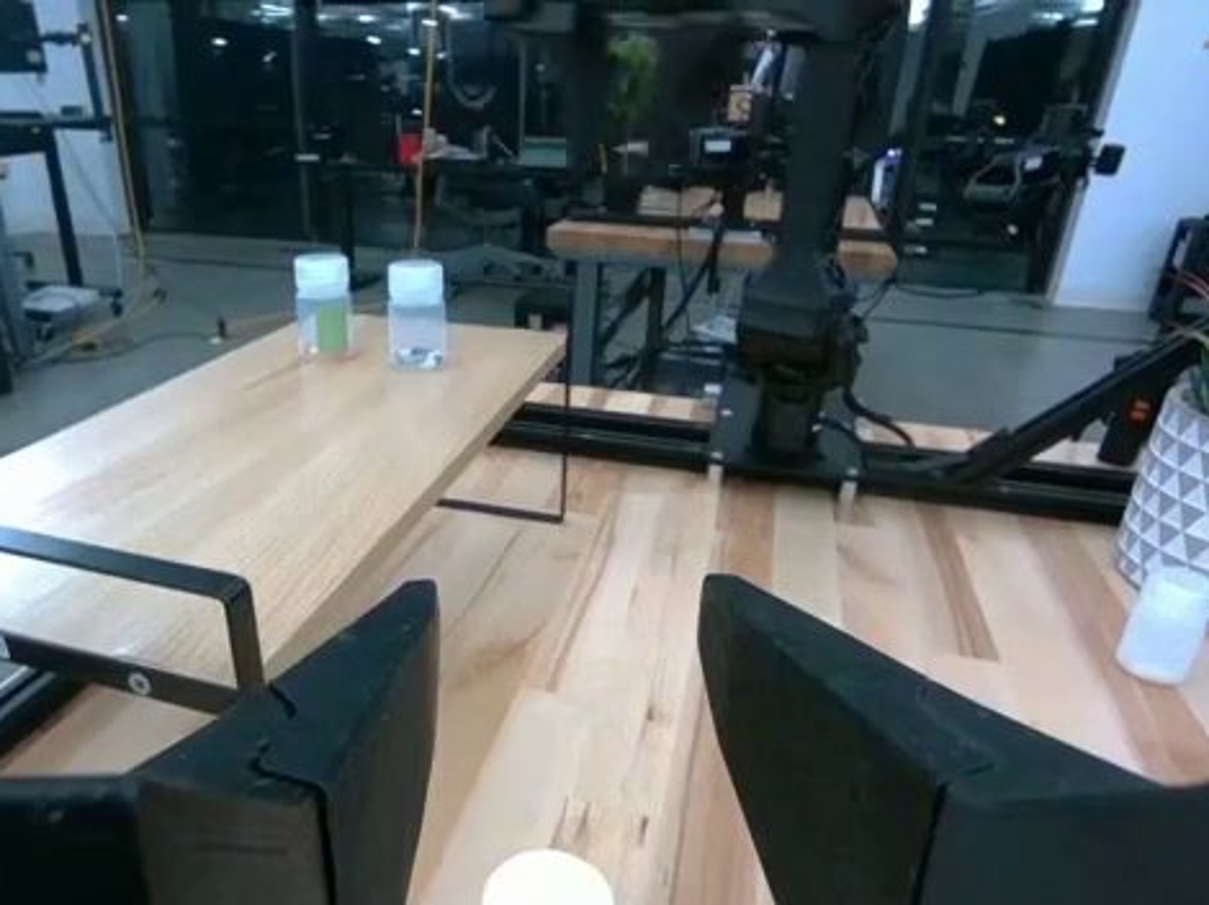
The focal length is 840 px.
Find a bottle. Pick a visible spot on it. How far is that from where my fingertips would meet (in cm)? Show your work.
Where the fingertips would meet: pixel (569, 617), depth ≈ 11.0 cm
Bottle: pixel (418, 338), depth ≈ 50.1 cm
Ahead = object depth − fingertip depth = 50.1 − 11.0 = 39.1 cm
Right of the fingertips ≈ -5.4 cm
Down from the fingertips ≈ -10.0 cm
Total distance = √(ahead² + right² + down²) = √(39.1² + (-5.4)² + (-10.0)²) = 40.7 cm
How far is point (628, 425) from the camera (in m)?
0.79
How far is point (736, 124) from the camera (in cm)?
199.4
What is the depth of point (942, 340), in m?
3.82
